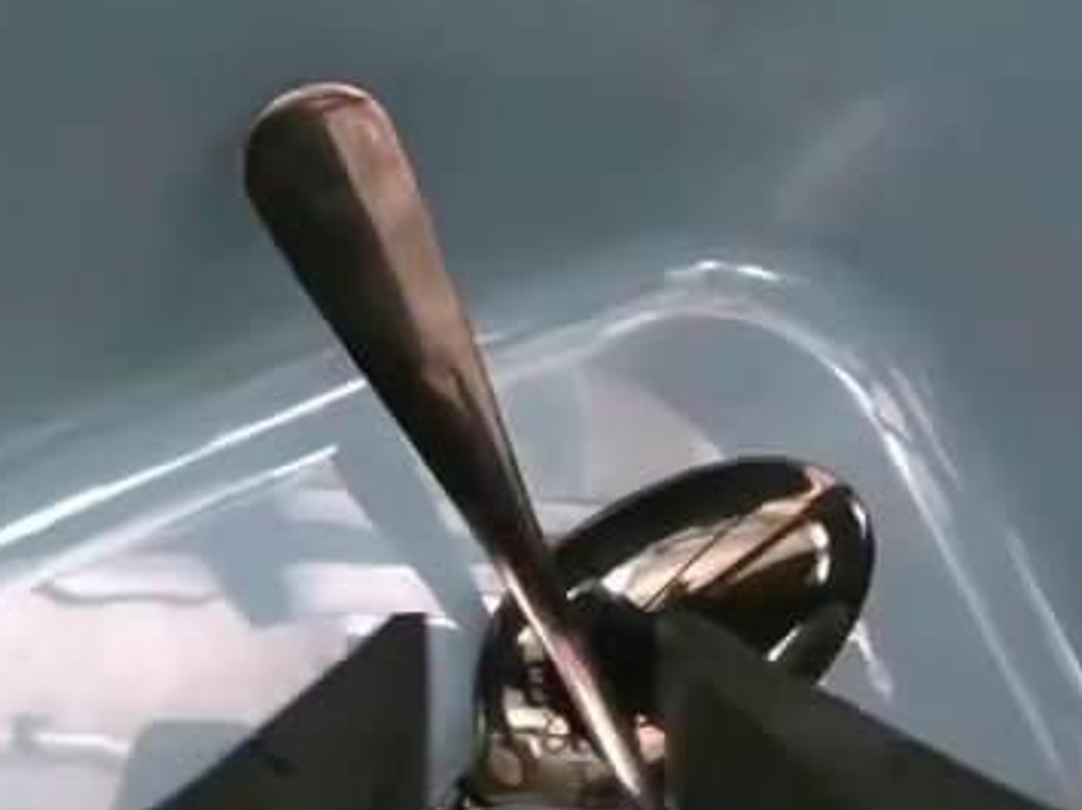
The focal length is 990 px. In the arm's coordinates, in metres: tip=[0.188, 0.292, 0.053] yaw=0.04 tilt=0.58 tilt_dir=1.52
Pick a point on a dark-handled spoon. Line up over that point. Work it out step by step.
Dark-handled spoon: pixel (397, 293)
Where the gripper would land: (528, 667)
Gap right in the picture ≈ -0.017 m
Gap up in the picture ≈ 0.036 m
Picture right, in the arm's axes = (cos(yaw), sin(yaw)) = (cos(0.04), sin(0.04)) = (0.999, 0.040)
Picture up, in the arm's axes = (-sin(yaw), cos(yaw)) = (-0.040, 0.999)
Move = gap right × picture right + gap up × picture up = -0.017 × (0.999, 0.040) + 0.036 × (-0.040, 0.999) = (-0.018, 0.035) m
Goal = tip + move = (0.188, 0.292) + (-0.018, 0.035) = (0.170, 0.327) m
Distance to move = √((-0.018)² + 0.035²) = 0.039 m
Lined up to begin with (within 0.02 m)? 0.039 ≥ 0.02, so no
